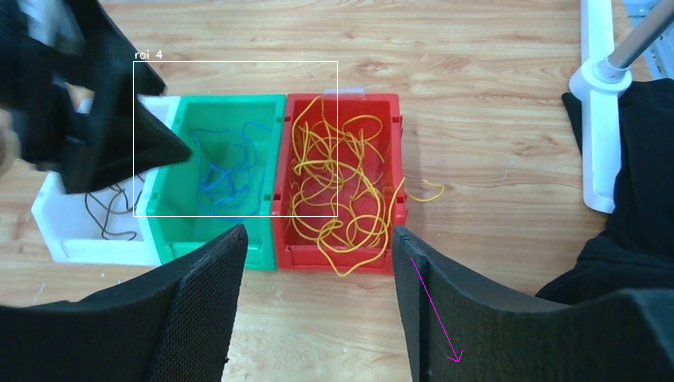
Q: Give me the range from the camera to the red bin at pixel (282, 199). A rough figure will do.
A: 32 centimeters, roughly.
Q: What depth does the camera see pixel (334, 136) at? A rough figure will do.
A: 40 centimeters.
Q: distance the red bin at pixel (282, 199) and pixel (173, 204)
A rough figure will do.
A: About 12 centimeters.
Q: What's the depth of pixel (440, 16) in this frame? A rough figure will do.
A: It's roughly 51 centimeters from the lens.
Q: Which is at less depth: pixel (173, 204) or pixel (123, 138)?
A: Pixel (123, 138) is closest.
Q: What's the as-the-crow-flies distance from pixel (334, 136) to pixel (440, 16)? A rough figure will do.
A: Estimated: 28 centimeters.
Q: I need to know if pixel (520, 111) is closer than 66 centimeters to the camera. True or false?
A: True
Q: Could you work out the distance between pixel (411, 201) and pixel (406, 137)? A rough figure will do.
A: roughly 9 centimeters
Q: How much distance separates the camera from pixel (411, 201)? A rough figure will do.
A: It's roughly 39 centimeters from the lens.
